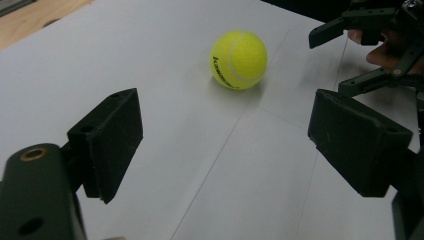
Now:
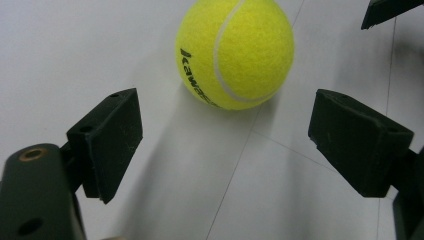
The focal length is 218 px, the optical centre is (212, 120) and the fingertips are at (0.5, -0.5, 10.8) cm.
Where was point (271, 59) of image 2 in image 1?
[254, 59]
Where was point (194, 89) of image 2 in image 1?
[218, 75]
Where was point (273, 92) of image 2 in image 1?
[258, 77]
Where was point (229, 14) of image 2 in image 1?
[235, 41]
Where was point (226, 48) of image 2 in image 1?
[234, 54]
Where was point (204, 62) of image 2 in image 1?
[224, 61]
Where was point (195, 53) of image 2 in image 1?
[220, 57]
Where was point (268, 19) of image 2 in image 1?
[252, 43]
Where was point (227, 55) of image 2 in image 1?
[234, 57]
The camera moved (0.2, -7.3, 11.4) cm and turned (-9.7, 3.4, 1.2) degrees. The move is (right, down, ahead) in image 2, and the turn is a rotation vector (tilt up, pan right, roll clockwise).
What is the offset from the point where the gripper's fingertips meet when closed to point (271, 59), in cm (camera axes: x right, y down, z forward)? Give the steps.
Match in image 1: (254, 59)
Lens distortion: small
Without the rotation = (254, 59) rotated by (9.7, -3.4, -1.2) degrees = (241, 17)
Parallax in y = 17 − 59 = -42 px
Pixels from centre = 17 − 120 = -103 px
Depth = (focal length × move down − pixels from centre × move ahead) / parallax = (218 × (-7.3) − (-103) × 11.4) / (-42) = (-1591.4 − (-1174.2)) / (-42) = -417.2 / (-42) = 9.9 cm
Right of the camera = (x − centre x) × depth / focal length = (271 − 212) × 9.9 / 218 = 2.7 cm
Down from the camera = (y − centre y) × depth / focal length = (59 − 120) × 9.9 / 218 = -2.8 cm
From the fingertips = (right, down, depth) − fingertips = (2.7, -2.8, 9.9) − (0.5, -0.5, 10.8) = (2.2, -2.3, -0.9) cm
If I closed now, would that point be between the fingertips? no
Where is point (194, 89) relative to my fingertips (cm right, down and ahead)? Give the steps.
Match in image 1: (218, 75)
Lens distortion: small
Without the rotation = (218, 75) rotated by (9.7, -3.4, -1.2) degrees = (204, 35)
Parallax in y = 35 − 89 = -54 px
Pixels from centre = 35 − 120 = -85 px
Depth = (focal length × move down − pixels from centre × move ahead) / parallax = (218 × (-7.3) − (-85) × 11.4) / (-54) = (-1591.4 − (-969)) / (-54) = -622.4 / (-54) = 11.5 cm
Right of the camera = (x − centre x) × depth / focal length = (194 − 212) × 11.5 / 218 = -0.9 cm
Down from the camera = (y − centre y) × depth / focal length = (89 − 120) × 11.5 / 218 = -1.6 cm
From the fingertips = (right, down, depth) − fingertips = (-0.9, -1.6, 11.5) − (0.5, -0.5, 10.8) = (-1.4, -1.1, 0.7) cm
If I closed now, would that point be between the fingertips? maybe
